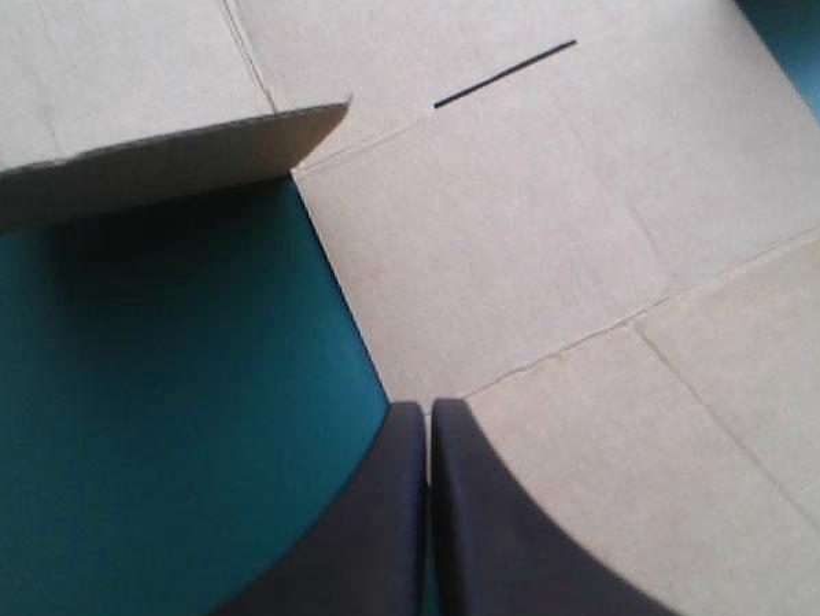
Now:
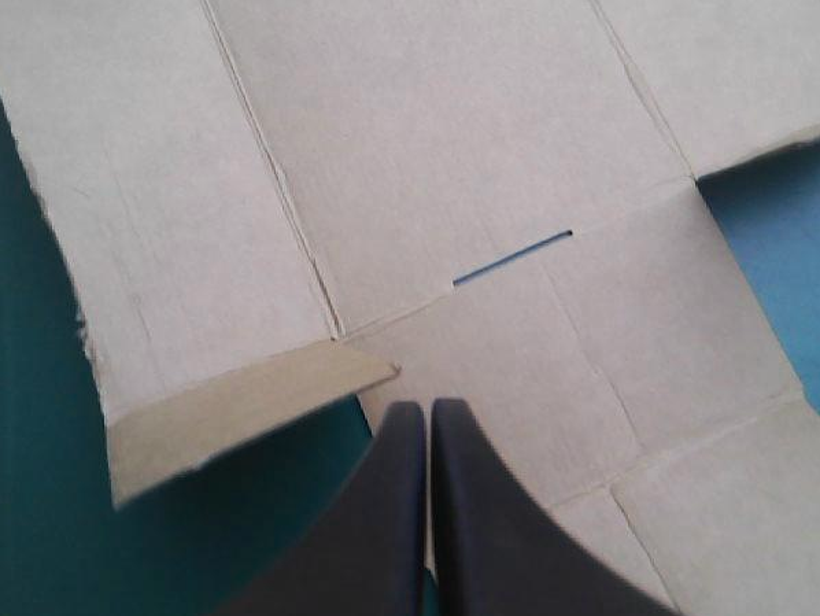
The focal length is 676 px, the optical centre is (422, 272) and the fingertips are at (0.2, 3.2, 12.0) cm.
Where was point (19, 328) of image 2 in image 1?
out of view
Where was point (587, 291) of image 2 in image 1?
[597, 103]
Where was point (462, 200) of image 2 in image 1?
[445, 18]
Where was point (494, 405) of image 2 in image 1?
[486, 237]
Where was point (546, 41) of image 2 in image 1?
out of view
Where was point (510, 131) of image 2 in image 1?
out of view
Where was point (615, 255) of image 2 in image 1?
[629, 63]
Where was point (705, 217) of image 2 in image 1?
[735, 17]
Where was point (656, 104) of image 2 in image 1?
out of view
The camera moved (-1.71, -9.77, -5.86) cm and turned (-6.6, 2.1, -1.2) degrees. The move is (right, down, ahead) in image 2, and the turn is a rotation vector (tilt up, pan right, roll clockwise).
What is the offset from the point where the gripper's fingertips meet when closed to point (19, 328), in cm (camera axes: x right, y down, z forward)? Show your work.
Same point in image 1: out of view, so can't triangulate
Depth ≈ 31.2 cm
Right of the camera ≈ -18.3 cm
Down from the camera ≈ 2.6 cm
From the fingertips = (right, down, depth) - fingertips = (-18.3, 2.6, 31.2) - (0.2, 3.2, 12.0) = (-18.5, -0.6, 19.2) cm
Is that point where the fingertips would close? no
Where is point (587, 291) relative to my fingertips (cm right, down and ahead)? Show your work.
Same point in image 1: (597, 103)
Lens distortion: small
With the camera's turn undone = (597, 103) rotated by (6.6, -2.1, 1.2) degrees = (581, 23)
Shift in y = 23 - 291 = -268 px
Pixels from centre = 23 - 272 = -249 px
Depth = (focal length · move down - pixels from centre · move ahead) / shift = (676 · (-9.77) - (-249) · (-5.86)) / (-268) = (-6604.52 - 1459.14) / (-268) = -8063.66 / (-268) = 30.1 cm
Right of the camera = (x - centre x) · depth / focal length = (587 - 422) · 30.1 / 676 = 7.3 cm
Down from the camera = (y - centre y) · depth / focal length = (291 - 272) · 30.1 / 676 = 0.8 cm
From the fingertips = (right, down, depth) - fingertips = (7.3, 0.8, 30.1) - (0.2, 3.2, 12.0) = (7.1, -2.4, 18.1) cm
Is that point where the fingertips would close? no
